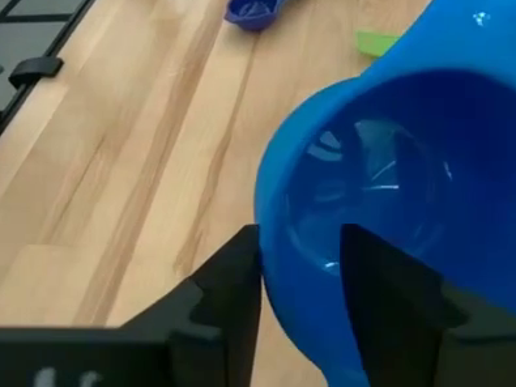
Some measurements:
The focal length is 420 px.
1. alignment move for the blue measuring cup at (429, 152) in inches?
1.6 inches right, 0.6 inches up
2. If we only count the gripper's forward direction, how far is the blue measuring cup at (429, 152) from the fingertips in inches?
0.9 inches
